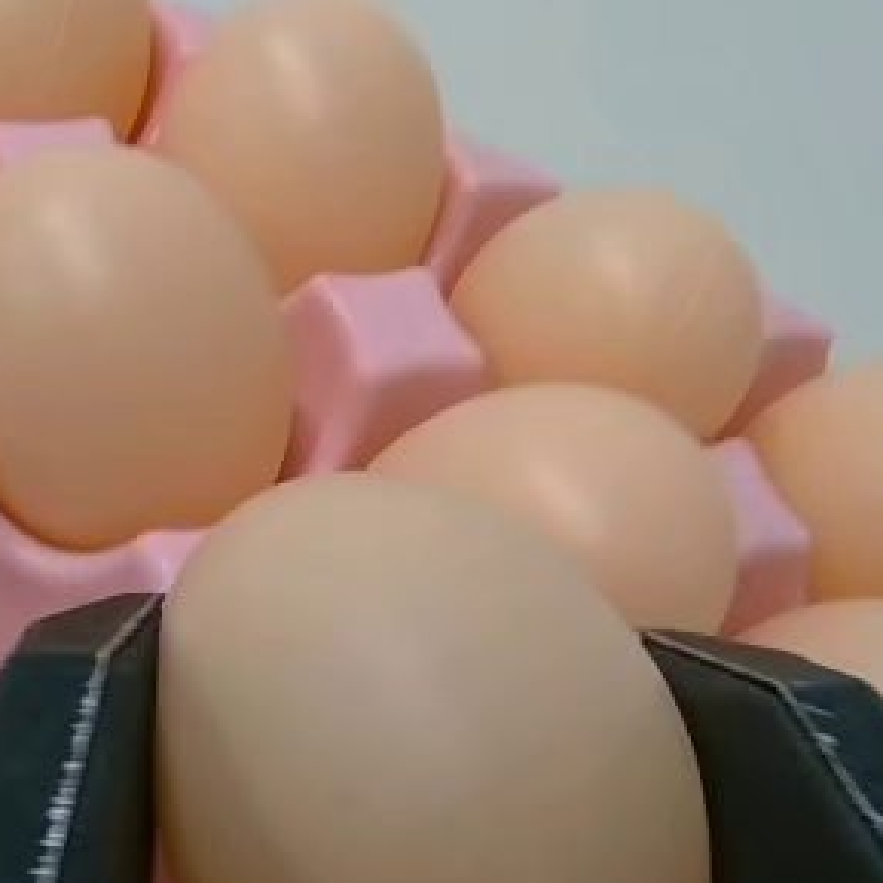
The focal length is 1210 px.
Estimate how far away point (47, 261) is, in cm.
12.0
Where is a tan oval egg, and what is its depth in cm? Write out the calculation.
Position in the image: (432, 805)
Opposite edges: (160, 795), (698, 795)
Size in the image = 698 - 160 = 538 px
Physical size ≈ 3.6 cm
Depth = focal length * physical size / size in the image = 1210 * 3.6 / 538 = 8.1 cm
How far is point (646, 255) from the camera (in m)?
0.149
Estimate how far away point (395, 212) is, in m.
0.158
